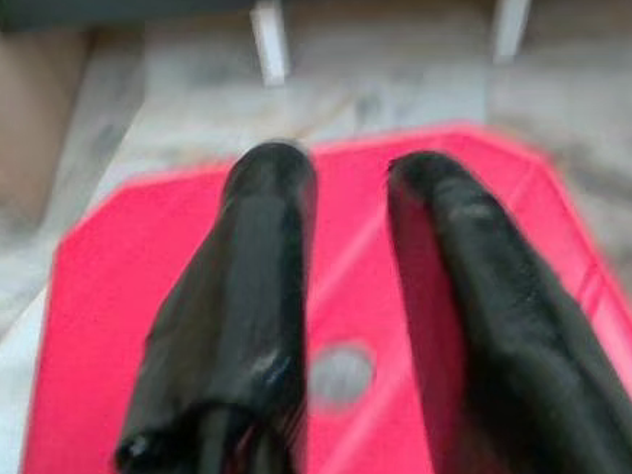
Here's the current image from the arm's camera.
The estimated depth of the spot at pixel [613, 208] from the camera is 82 centimetres.
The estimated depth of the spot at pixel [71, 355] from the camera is 27 centimetres.
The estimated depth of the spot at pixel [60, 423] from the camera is 25 centimetres.
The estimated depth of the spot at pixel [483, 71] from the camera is 99 centimetres.
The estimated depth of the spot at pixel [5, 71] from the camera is 83 centimetres.
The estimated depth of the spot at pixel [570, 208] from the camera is 30 centimetres.
